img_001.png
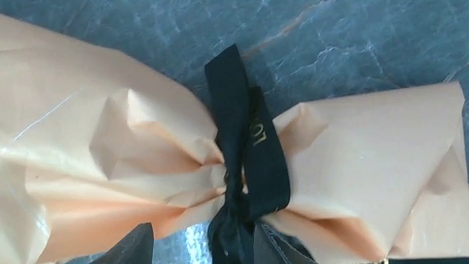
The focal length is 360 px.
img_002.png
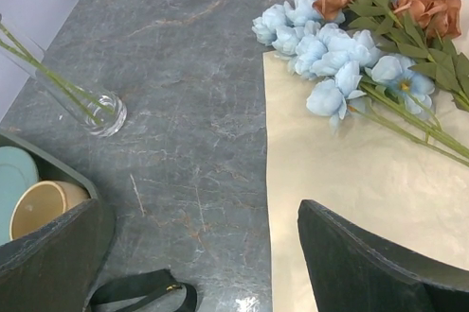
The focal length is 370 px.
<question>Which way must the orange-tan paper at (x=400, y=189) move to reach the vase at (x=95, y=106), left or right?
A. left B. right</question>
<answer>A</answer>
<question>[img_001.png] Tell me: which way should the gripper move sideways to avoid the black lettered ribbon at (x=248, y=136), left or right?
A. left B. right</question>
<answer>A</answer>
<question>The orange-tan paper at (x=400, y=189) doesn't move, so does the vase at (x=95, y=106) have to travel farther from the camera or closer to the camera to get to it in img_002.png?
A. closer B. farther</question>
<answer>A</answer>
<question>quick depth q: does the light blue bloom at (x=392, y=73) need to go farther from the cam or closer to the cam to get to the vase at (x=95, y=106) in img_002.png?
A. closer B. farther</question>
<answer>B</answer>
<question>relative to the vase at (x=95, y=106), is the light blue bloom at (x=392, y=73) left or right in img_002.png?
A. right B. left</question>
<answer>A</answer>
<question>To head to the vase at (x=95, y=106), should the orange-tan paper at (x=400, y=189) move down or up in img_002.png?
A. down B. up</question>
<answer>B</answer>
